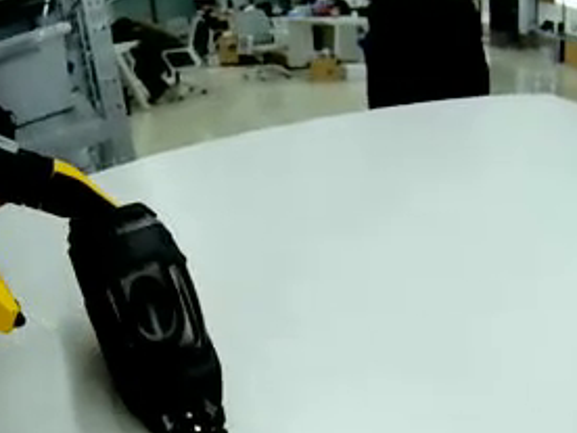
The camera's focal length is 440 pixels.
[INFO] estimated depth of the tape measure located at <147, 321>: 17.3 centimetres
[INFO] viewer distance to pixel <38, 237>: 38.4 centimetres
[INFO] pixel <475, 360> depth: 21.9 centimetres
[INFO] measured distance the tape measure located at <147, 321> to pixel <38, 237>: 28.2 centimetres
